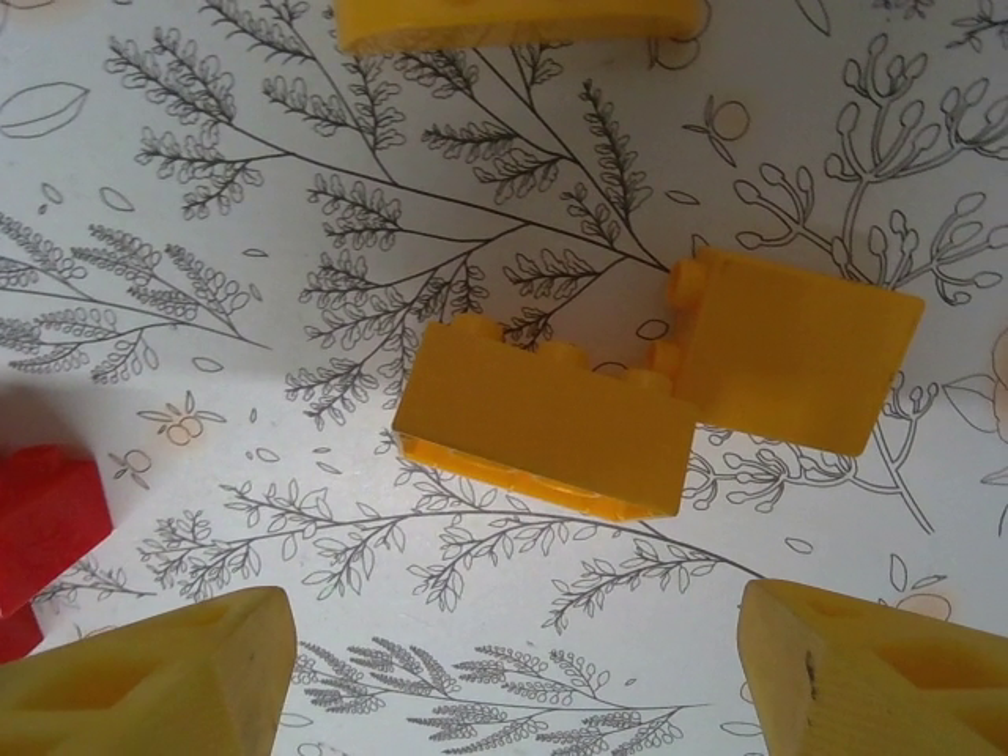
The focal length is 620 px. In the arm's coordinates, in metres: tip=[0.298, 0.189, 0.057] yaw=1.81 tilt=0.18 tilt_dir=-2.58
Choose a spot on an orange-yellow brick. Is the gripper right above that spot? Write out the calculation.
Orange-yellow brick: at (544, 418)
Going straight down, the gripper lands at: (525, 483)
Error right in the image ≈ 0.003 m
Error up in the image ≈ 0.027 m
Image right, in the arm's axes = (cos(yaw), sin(yaw)) = (cos(1.81), sin(1.81)) = (-0.237, 0.972)
Image up, in the arm's axes = (-sin(yaw), cos(yaw)) = (-0.972, -0.237)
Move = error right × image right + error up × image up = 0.003 × (-0.237, 0.972) + 0.027 × (-0.972, -0.237) = (-0.027, -0.003) m
New position = tip + move = (0.298, 0.189) + (-0.027, -0.003) = (0.271, 0.186) m
Length of the move = √((-0.027)² + (-0.003)²) = 0.027 m
Lined up (within 0.02 m)? 0.027 ≥ 0.02, so no
